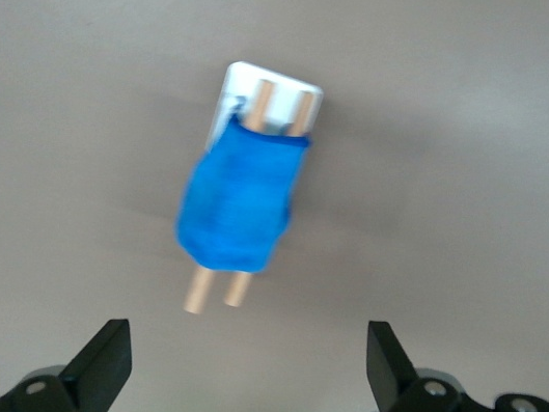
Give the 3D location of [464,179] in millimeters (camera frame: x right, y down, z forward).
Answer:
(245, -35, 517)

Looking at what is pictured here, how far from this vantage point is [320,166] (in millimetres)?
496

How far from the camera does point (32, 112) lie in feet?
1.47

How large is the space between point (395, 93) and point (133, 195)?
0.34 m

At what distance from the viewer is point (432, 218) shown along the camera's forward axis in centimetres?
53.3

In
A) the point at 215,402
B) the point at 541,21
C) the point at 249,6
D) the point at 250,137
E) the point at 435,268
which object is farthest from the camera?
the point at 215,402

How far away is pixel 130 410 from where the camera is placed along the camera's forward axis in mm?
610

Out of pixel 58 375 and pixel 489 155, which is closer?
pixel 58 375

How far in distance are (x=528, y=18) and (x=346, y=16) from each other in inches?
8.40

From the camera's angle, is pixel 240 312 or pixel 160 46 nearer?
pixel 160 46

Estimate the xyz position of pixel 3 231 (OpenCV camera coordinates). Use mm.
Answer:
(-336, 32, 496)

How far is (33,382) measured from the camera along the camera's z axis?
0.352 ft

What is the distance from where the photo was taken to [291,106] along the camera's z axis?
45.6 cm

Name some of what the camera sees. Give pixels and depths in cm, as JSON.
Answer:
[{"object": "towel", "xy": [240, 199], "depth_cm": 36.4}, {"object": "rods", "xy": [200, 290], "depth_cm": 40.2}]

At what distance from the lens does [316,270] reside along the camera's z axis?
1.797 ft

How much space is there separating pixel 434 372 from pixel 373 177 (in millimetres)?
338

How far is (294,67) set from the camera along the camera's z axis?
0.45 meters

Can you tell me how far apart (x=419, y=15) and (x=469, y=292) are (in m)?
0.38
